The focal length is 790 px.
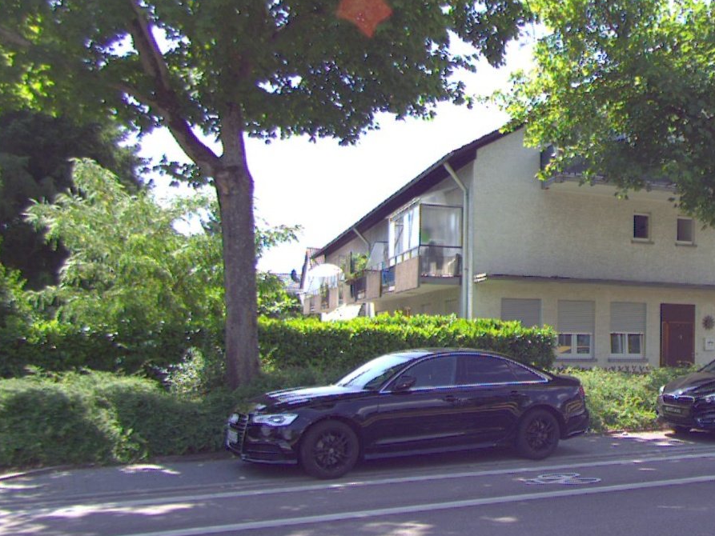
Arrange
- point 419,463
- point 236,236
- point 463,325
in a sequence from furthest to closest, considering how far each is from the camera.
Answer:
point 463,325 > point 236,236 > point 419,463

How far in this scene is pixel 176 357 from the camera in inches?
607

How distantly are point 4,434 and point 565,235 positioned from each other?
20.5 meters

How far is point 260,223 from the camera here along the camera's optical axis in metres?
16.5

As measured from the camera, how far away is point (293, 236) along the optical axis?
16.6m

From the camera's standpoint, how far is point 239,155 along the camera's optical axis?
1274 cm

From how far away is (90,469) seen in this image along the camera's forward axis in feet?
31.9

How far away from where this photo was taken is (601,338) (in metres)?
23.1

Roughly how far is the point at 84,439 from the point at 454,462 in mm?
4661

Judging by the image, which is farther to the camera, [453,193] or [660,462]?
[453,193]

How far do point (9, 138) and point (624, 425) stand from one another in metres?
22.5

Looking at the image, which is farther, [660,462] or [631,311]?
[631,311]

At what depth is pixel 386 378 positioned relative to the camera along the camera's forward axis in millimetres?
9702

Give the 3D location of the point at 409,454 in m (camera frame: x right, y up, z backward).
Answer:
(0.69, -2.35, -10.29)

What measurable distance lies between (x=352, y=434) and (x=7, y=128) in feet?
68.5

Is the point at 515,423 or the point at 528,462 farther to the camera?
the point at 515,423

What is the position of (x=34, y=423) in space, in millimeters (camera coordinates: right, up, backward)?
(-1653, -798, -4533)

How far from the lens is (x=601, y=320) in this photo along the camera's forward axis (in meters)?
23.2

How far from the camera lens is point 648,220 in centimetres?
2370

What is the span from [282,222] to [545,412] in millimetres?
7786

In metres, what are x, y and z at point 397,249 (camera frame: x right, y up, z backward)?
(1.32, 0.56, -25.22)

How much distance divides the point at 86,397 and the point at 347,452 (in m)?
4.06

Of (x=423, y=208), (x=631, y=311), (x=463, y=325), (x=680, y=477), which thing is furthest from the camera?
(x=423, y=208)
